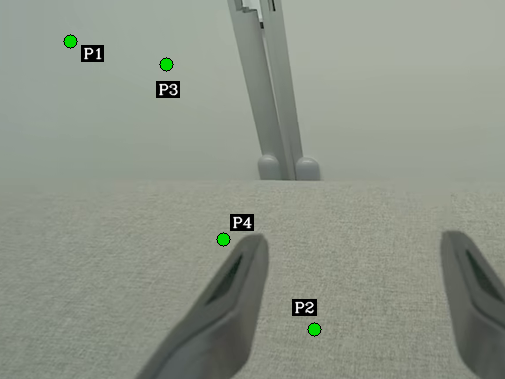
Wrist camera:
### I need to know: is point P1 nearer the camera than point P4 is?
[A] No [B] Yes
[A]

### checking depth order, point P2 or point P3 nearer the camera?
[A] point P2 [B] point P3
[A]

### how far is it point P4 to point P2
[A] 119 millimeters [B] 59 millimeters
[A]

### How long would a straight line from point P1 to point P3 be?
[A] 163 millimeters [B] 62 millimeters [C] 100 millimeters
[A]

